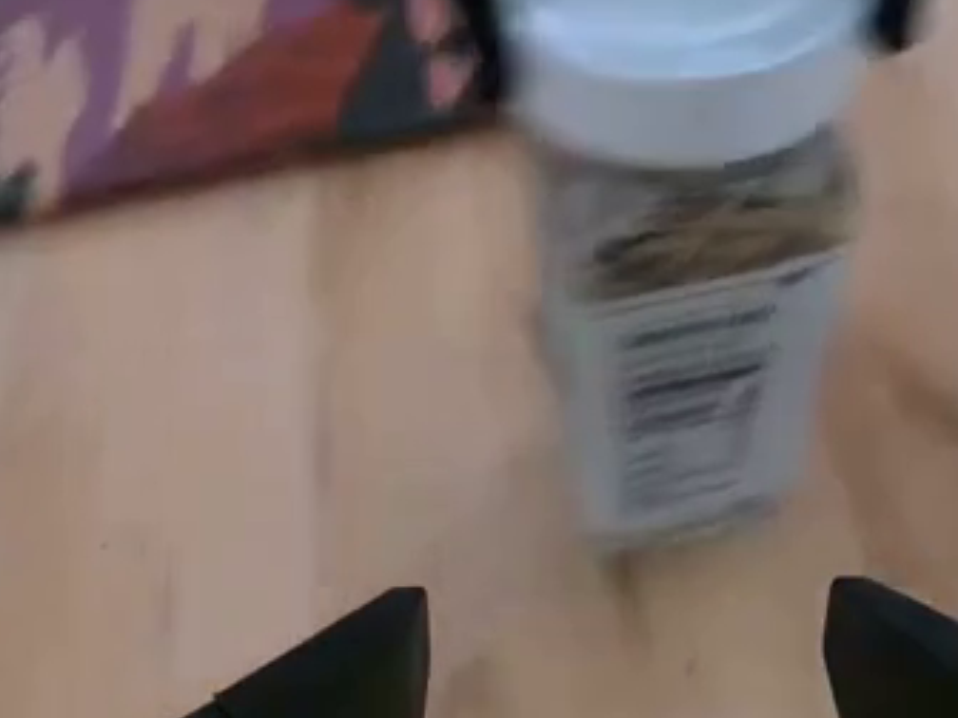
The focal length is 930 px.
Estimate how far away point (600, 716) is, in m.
0.184
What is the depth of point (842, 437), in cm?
21.2
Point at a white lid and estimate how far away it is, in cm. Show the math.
Position in the image: (691, 58)
Endpoints: (517, 58), (862, 58)
Size in the image = 862 - 517 = 345 px
Physical size ≈ 4.1 cm
Depth = focal length * physical size / size in the image = 930 * 4.1 / 345 = 11.1 cm
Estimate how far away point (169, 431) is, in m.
0.235
